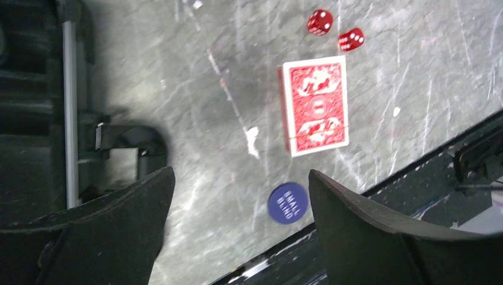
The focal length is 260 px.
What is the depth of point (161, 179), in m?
0.128
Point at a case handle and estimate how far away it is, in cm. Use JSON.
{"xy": [127, 139], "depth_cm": 20.0}
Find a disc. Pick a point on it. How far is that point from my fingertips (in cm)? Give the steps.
Where the fingertips would meet: pixel (240, 174), depth ≈ 14.9 cm
Disc: pixel (287, 202), depth ≈ 28.0 cm
Ahead = object depth - fingertip depth = 28.0 - 14.9 = 13.1 cm
Right of the fingertips ≈ 4.6 cm
Down from the fingertips ≈ 4.7 cm
Distance = √(ahead² + right² + down²) = √(13.1² + 4.6² + 4.7²) = 14.7 cm
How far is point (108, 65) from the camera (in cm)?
21.2
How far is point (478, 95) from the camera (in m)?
0.327
